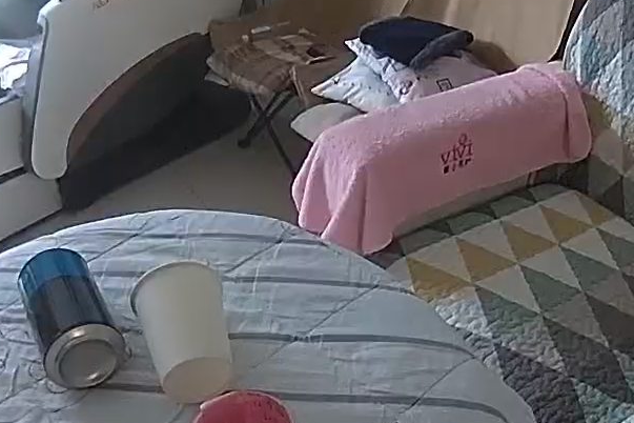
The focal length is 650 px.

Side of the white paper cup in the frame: left.
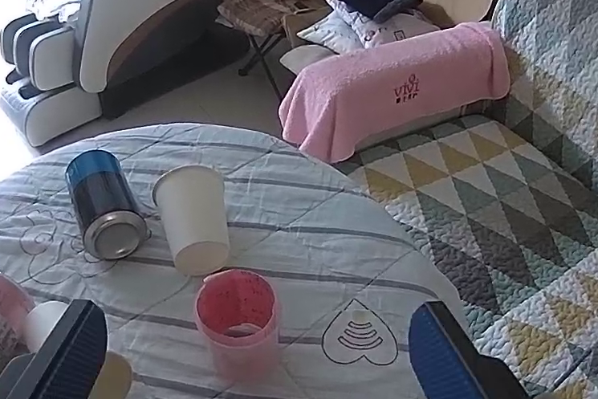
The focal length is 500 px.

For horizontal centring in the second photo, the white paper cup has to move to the right.
